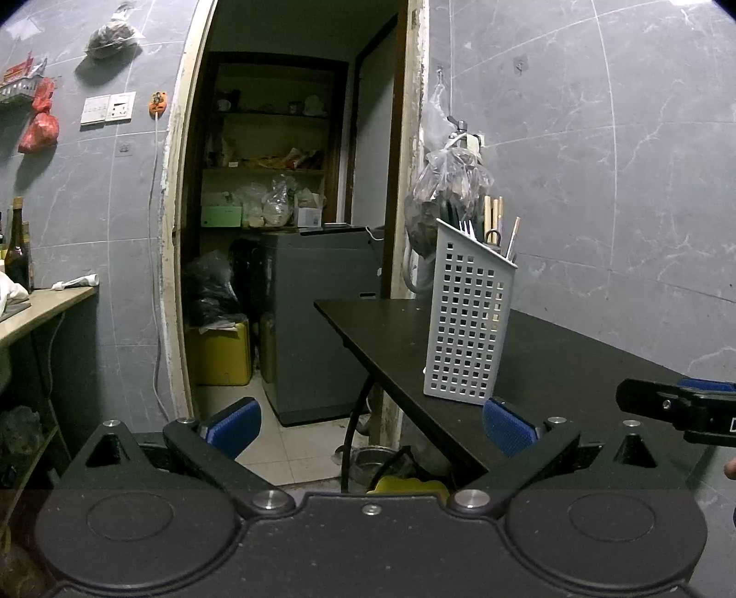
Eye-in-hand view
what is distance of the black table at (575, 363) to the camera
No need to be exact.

That's 47cm.

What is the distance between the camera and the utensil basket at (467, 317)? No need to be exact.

It's roughly 31cm from the lens.

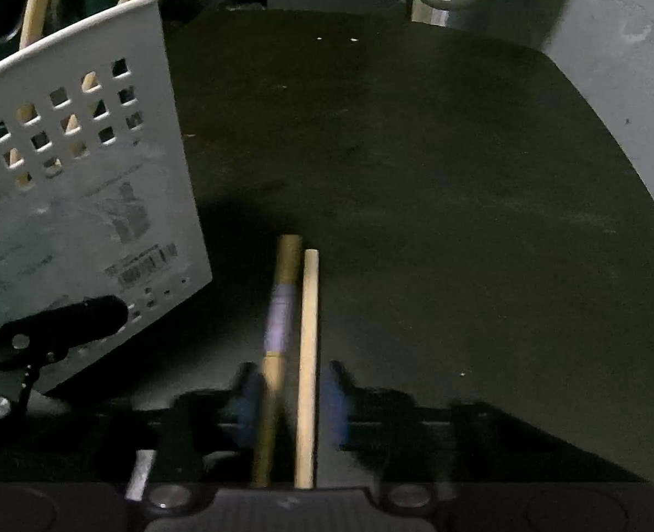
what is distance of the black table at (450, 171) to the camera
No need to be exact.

That's 27cm.

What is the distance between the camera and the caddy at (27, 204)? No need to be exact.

It's roughly 9cm from the lens.

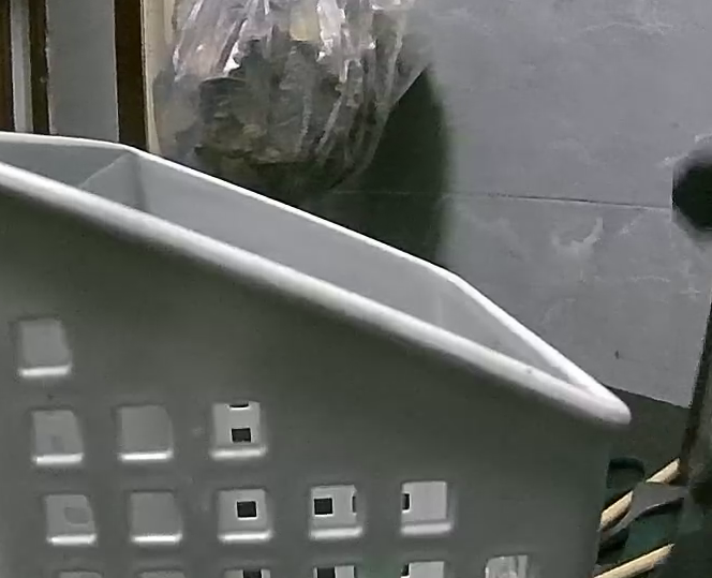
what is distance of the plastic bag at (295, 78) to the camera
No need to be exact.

That's 61cm.

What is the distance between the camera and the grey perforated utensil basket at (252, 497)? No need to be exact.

It's roughly 9cm from the lens.

